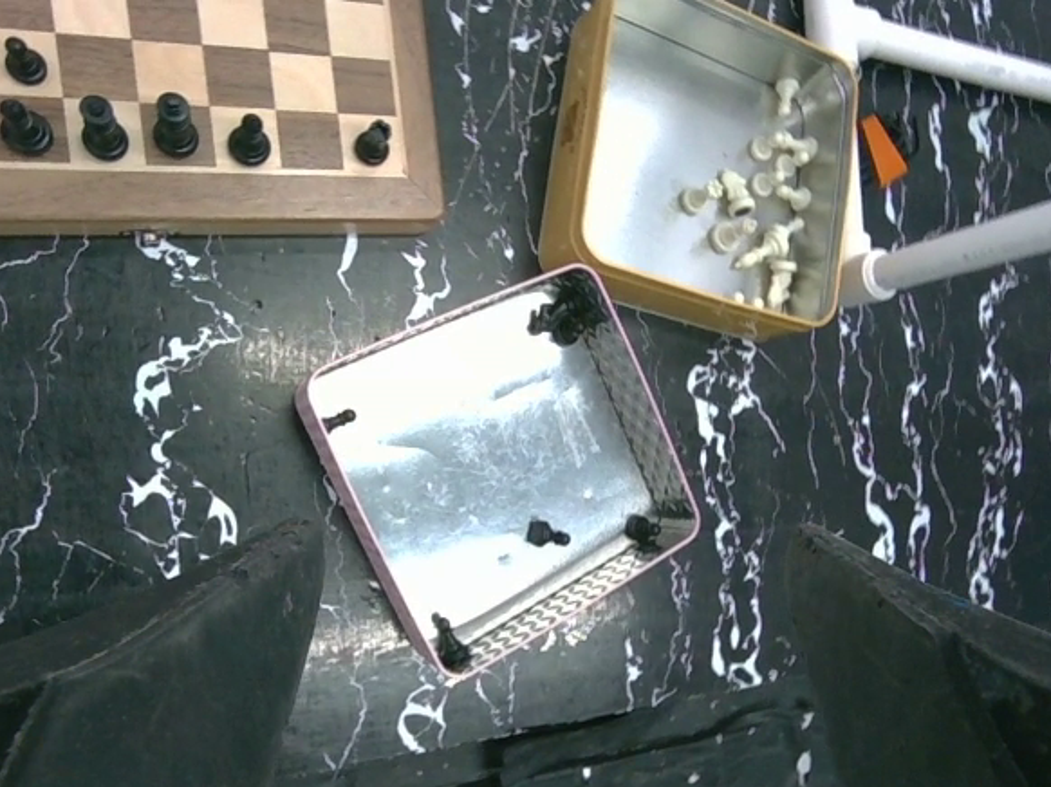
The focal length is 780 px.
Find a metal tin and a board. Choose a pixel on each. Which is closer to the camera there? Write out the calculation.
Metal tin: at (501, 434), depth ≈ 45.4 cm
Board: at (315, 64), depth ≈ 39.8 cm
Compare the depths: 39.8 < 45.4
Answer: board
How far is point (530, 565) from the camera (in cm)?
45.8
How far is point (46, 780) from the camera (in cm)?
6.9
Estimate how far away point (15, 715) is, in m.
0.07
